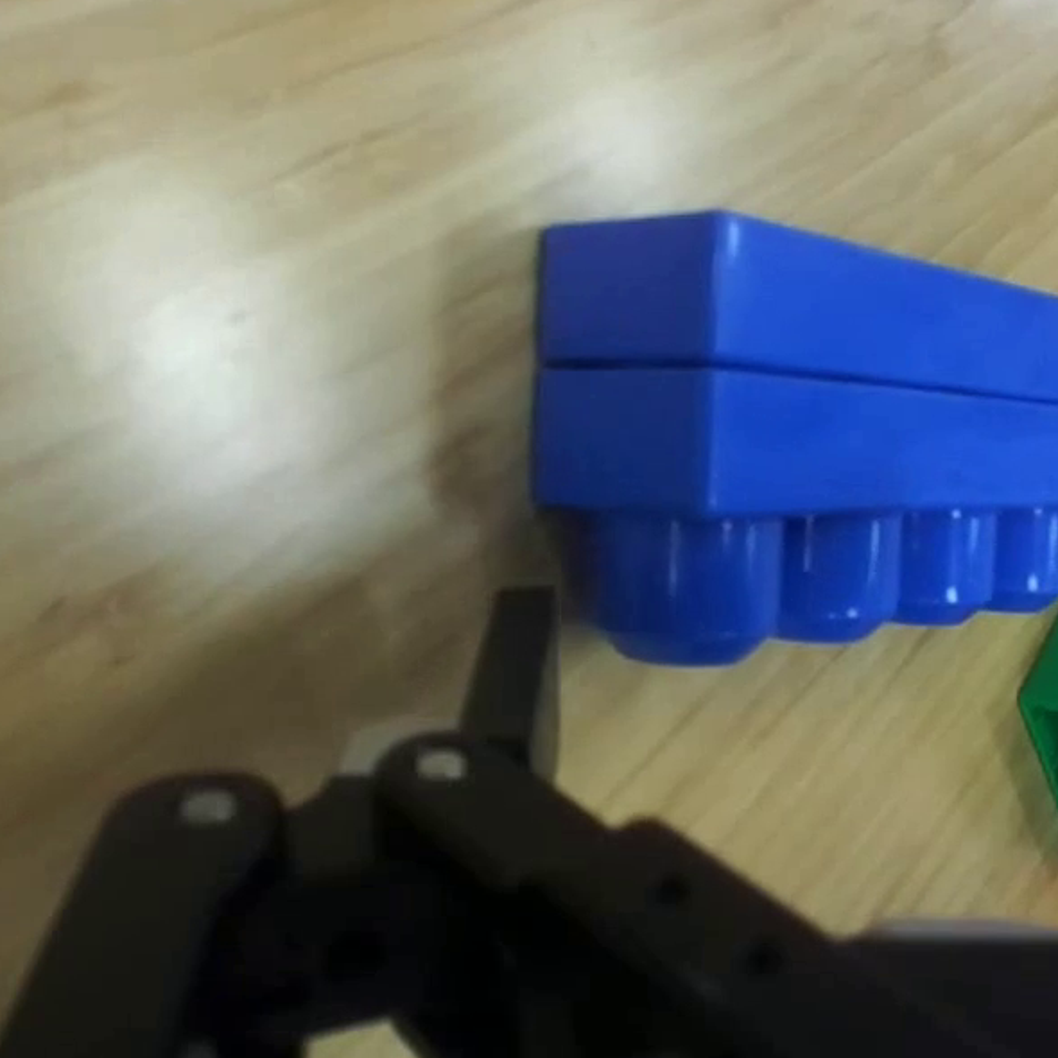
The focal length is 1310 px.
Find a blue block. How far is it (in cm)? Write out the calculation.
Pixel: (727, 289)
Endpoints: (826, 377), (836, 241)
Apparent span = sqrt((836 - 826)^2 + (377 - 241)^2) = 136 px
Physical span ≈ 1.9 cm
Depth = focal length * physical span / apparent span = 1310 * 1.9 / 136 = 18.3 cm
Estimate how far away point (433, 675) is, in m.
0.175
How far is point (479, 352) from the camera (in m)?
0.176
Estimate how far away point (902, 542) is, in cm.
21.7
